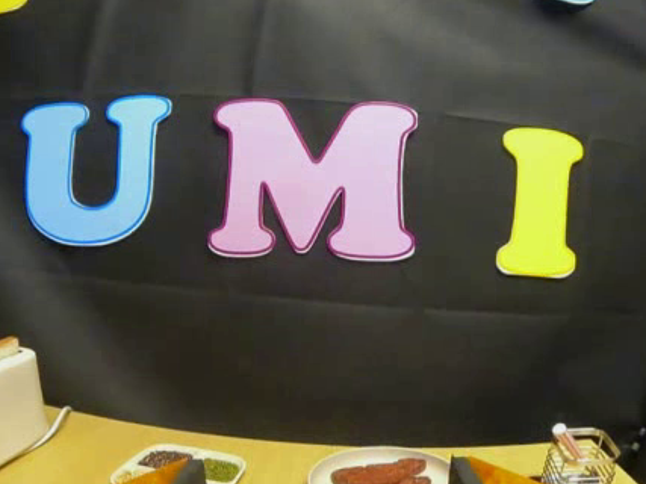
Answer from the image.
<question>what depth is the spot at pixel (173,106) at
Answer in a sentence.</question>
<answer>From the viewpoint of this photo, the spot at pixel (173,106) is 0.844 meters away.</answer>
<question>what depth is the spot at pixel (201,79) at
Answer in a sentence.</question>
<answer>From the viewpoint of this photo, the spot at pixel (201,79) is 0.847 meters away.</answer>
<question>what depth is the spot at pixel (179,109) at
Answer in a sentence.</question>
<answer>From the viewpoint of this photo, the spot at pixel (179,109) is 0.844 meters away.</answer>
